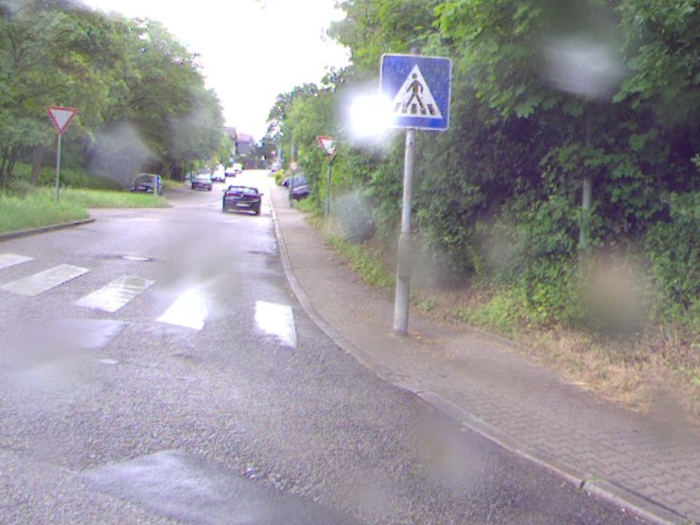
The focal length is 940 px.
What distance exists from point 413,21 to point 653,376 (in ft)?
23.8

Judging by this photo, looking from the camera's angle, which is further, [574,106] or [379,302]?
[379,302]

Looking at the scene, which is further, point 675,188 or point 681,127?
point 675,188

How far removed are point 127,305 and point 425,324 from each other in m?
3.60

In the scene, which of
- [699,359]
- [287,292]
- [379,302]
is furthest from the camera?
[287,292]

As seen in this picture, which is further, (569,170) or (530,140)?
(530,140)

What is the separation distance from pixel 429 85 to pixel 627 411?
15.8 ft

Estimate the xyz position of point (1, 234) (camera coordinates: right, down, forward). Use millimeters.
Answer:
(-6326, -528, 18811)

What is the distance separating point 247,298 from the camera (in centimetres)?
1407

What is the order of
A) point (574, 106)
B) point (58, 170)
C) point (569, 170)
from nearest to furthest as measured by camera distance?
1. point (574, 106)
2. point (569, 170)
3. point (58, 170)

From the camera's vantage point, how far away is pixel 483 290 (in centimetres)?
1301

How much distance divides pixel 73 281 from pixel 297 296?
311 cm

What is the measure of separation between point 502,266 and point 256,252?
39.1 ft

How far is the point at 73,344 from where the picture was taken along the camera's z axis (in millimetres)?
8960

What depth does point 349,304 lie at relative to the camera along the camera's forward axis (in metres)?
13.7

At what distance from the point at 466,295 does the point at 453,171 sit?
186 cm

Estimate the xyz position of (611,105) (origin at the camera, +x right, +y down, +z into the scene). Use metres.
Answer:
(2.94, -1.70, 10.20)

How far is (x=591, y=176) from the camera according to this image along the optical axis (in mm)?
10482

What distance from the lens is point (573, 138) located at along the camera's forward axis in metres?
10.7

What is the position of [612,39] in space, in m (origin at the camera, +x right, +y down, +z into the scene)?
(2.77, -2.29, 9.60)

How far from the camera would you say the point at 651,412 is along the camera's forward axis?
24.8 feet

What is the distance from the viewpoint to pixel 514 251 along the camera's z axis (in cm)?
1123

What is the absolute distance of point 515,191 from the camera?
44.8 feet
